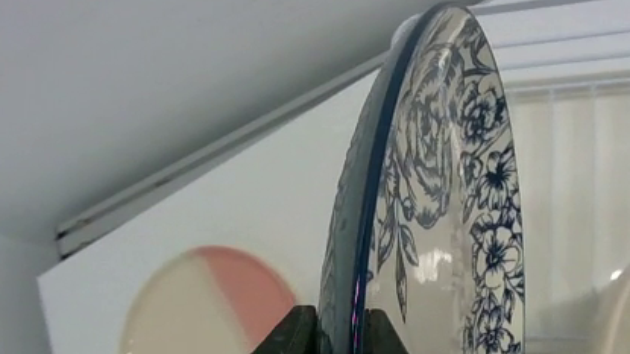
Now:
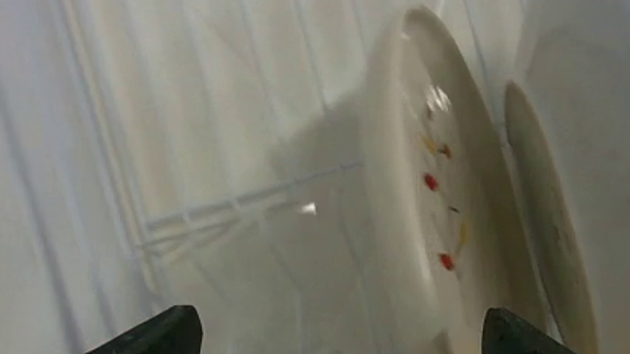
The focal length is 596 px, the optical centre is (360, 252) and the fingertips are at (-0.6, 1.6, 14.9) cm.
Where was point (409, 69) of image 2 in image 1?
out of view
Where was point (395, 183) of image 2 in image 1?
out of view
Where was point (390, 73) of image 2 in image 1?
[623, 292]
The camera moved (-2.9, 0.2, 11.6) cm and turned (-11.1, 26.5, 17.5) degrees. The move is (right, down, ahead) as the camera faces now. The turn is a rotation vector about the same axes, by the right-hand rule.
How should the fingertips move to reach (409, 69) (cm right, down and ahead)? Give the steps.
Same point in image 1: out of view, so can't triangulate
Depth ≈ 18.9 cm
Right of the camera = (x - centre x) · depth / focal length = (409 - 360) · 18.9 / 596 = 1.6 cm
Down from the camera = (y - centre y) · depth / focal length = (69 - 252) · 18.9 / 596 = -5.8 cm
From the fingertips = (right, down, depth) - fingertips = (1.6, -5.8, 18.9) - (-0.6, 1.6, 14.9) = (2.2, -7.4, 4.0) cm
Between the fingers? no
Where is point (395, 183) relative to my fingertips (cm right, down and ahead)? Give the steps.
Same point in image 1: out of view, so can't triangulate
Depth ≈ 16.6 cm
Right of the camera = (x - centre x) · depth / focal length = (395 - 360) · 16.6 / 596 = 1.0 cm
Down from the camera = (y - centre y) · depth / focal length = (183 - 252) · 16.6 / 596 = -1.9 cm
From the fingertips = (right, down, depth) - fingertips = (1.0, -1.9, 16.6) - (-0.6, 1.6, 14.9) = (1.6, -3.5, 1.7) cm
Between the fingers? no
